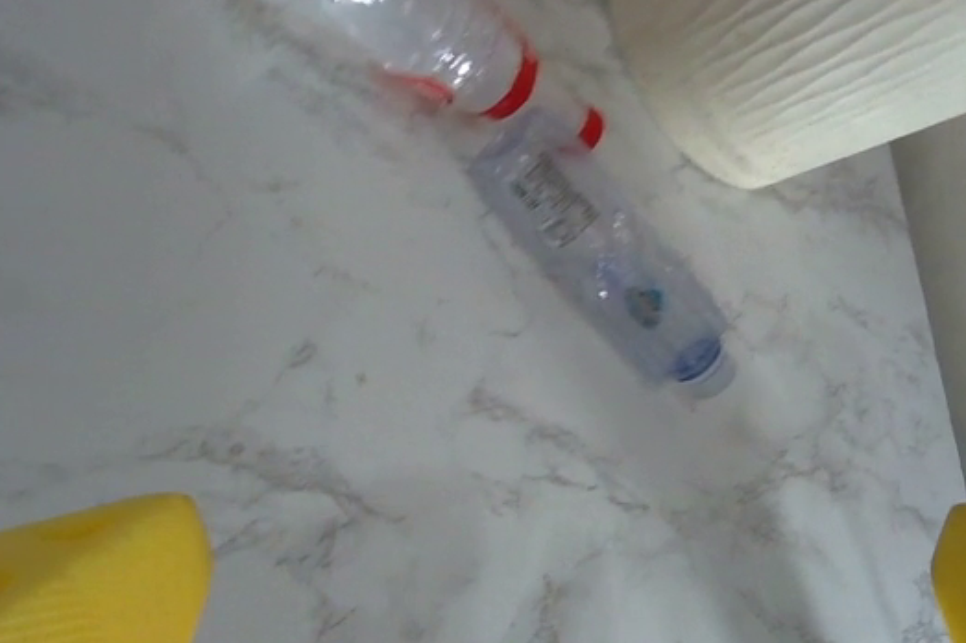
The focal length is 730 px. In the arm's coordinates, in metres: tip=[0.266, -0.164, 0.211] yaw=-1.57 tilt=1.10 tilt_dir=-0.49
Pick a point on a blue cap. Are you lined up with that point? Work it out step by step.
Blue cap: at (700, 366)
Where the gripper would land if lowered straight down: (154, 568)
Offset right in the picture ≈ 0.238 m
Offset up in the picture ≈ 0.114 m
Picture right, in the arm's axes = (cos(yaw), sin(yaw)) = (cos(-1.57), sin(-1.57)) = (0.001, -1.000)
Picture up, in the arm's axes = (-sin(yaw), cos(yaw)) = (1.000, 0.001)
Move = offset right × picture right + offset up × picture up = 0.238 × (0.001, -1.000) + 0.114 × (1.000, 0.001) = (0.114, -0.238) m
Target = tip + move = (0.266, -0.164) + (0.114, -0.238) = (0.380, -0.402) m
Length of the move = √(0.114² + (-0.238)²) = 0.264 m
Lined up (within 0.02 m)? 0.264 ≥ 0.02, so no
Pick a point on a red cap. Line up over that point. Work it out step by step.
Red cap: at (518, 89)
Where the gripper would land if lowered straight down: (154, 568)
Offset right in the picture ≈ 0.106 m
Offset up in the picture ≈ 0.227 m
Picture right, in the arm's axes = (cos(yaw), sin(yaw)) = (cos(-1.57), sin(-1.57)) = (0.001, -1.000)
Picture up, in the arm's axes = (-sin(yaw), cos(yaw)) = (1.000, 0.001)
Move = offset right × picture right + offset up × picture up = 0.106 × (0.001, -1.000) + 0.227 × (1.000, 0.001) = (0.227, -0.106) m
Target = tip + move = (0.266, -0.164) + (0.227, -0.106) = (0.493, -0.270) m
Length of the move = √(0.227² + (-0.106)²) = 0.251 m
Already lined up (within 0.02 m)? 0.251 ≥ 0.02, so no
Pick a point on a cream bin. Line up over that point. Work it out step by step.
Cream bin: at (843, 19)
Where the gripper would land if lowered straight down: (154, 568)
Offset right in the picture ≈ 0.244 m
Offset up in the picture ≈ 0.289 m
Picture right, in the arm's axes = (cos(yaw), sin(yaw)) = (cos(-1.57), sin(-1.57)) = (0.001, -1.000)
Picture up, in the arm's axes = (-sin(yaw), cos(yaw)) = (1.000, 0.001)
Move = offset right × picture right + offset up × picture up = 0.244 × (0.001, -1.000) + 0.289 × (1.000, 0.001) = (0.289, -0.244) m
Target = tip + move = (0.266, -0.164) + (0.289, -0.244) = (0.555, -0.408) m
Length of the move = √(0.289² + (-0.244)²) = 0.378 m
Already lined up (within 0.02 m)? 0.378 ≥ 0.02, so no
